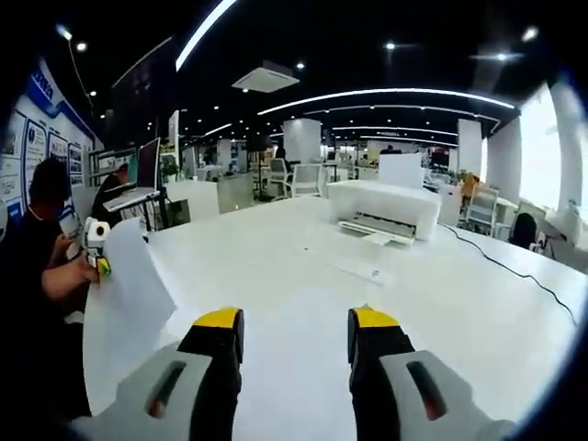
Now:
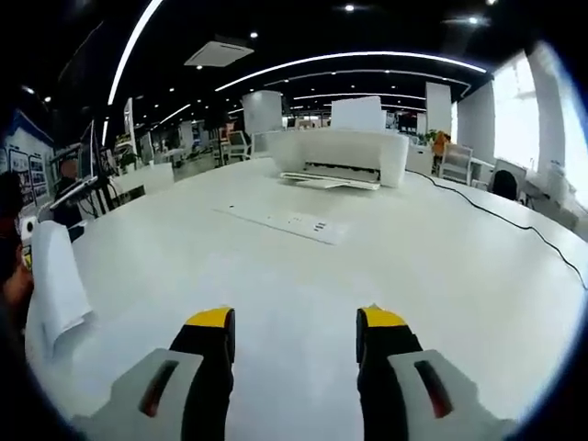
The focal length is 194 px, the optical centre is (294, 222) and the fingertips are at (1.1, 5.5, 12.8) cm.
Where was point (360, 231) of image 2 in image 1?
[401, 278]
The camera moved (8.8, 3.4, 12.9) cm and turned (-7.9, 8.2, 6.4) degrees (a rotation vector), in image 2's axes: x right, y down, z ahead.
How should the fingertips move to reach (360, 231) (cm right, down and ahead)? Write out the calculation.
Match in image 1: (401, 278)
Lens distortion: too large to triangulate
Depth by eye ≈ 28.4 cm
Right of the camera ≈ 10.0 cm
Down from the camera ≈ 1.2 cm
Offset = (right, down, depth) - fingertips = (10.0, 1.2, 28.4) - (1.1, 5.5, 12.8) = (8.9, -4.3, 15.6) cm
Between the fingers? no
